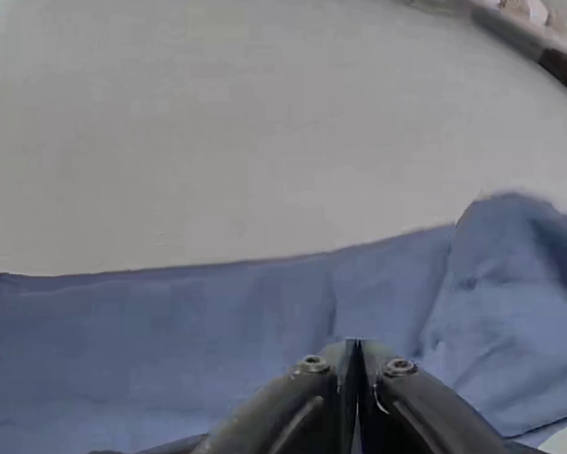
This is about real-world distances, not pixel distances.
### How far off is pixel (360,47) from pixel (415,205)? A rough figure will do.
336mm

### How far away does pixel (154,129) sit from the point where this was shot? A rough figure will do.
263mm

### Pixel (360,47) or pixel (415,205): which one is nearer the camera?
Pixel (415,205)

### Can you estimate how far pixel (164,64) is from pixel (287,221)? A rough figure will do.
251mm

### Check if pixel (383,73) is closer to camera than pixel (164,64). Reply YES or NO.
NO

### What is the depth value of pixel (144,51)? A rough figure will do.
365mm

